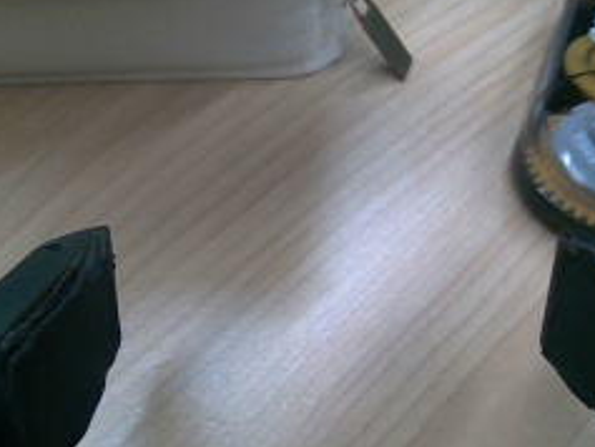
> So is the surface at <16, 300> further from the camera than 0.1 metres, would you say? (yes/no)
no
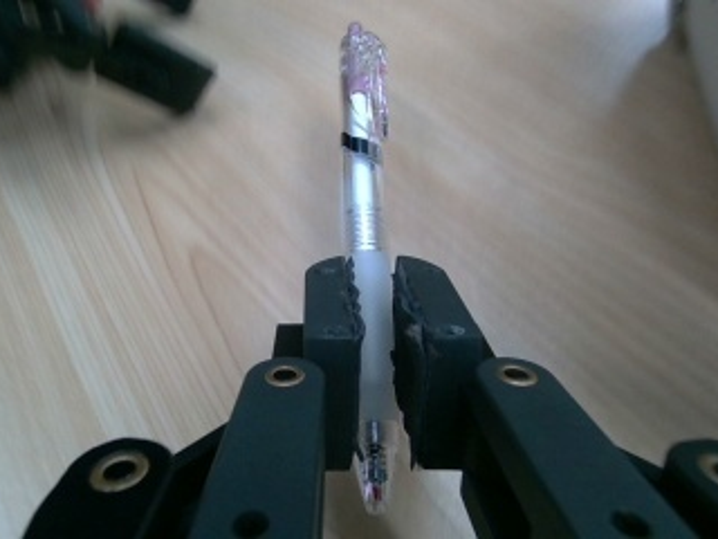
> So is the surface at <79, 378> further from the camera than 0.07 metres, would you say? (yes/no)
yes
